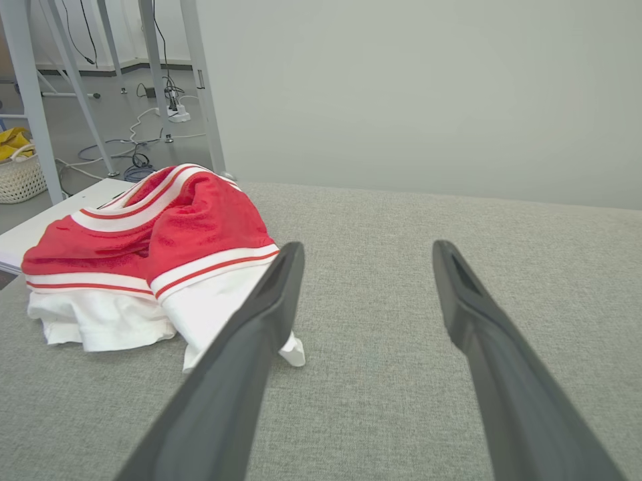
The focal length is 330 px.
What's the distance from my viewpoint to the garment seen at <149, 266>? In centimetres, please.
~24.7 cm.
What's the distance from my viewpoint to the surface at <610, 141>? In centimetres, please.
~54.8 cm.
What's the distance from my viewpoint to the surface at <202, 30>? In centimetres, please.
~58.0 cm.
What's the distance from my viewpoint to the surface at <249, 147>? In centimetres, please.
~70.7 cm.
What's the distance from my viewpoint to the surface at <170, 41>? In centimetres, please.
~269.3 cm.
